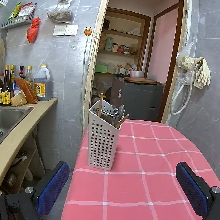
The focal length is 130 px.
point (23, 165) vs point (158, 133), which is further away
=> Point (23, 165).
What's the z-distance of point (203, 31) from the camera in inches?
=> Roughly 29.0 inches.
Estimate depth: point (169, 178). Measure in inches.
=> Roughly 12.1 inches.
Point (89, 208): more than 20 inches from the lens or not?
=> No.
Checking: how far is point (126, 24) from my camera right now in inches?
=> Roughly 75.6 inches.
Roughly how far is point (203, 31) from point (126, 24) in the actual scene in inches?
=> Roughly 60.2 inches.
Guess how far point (78, 79) is from the lens. Measure in inches.
=> Roughly 35.2 inches.
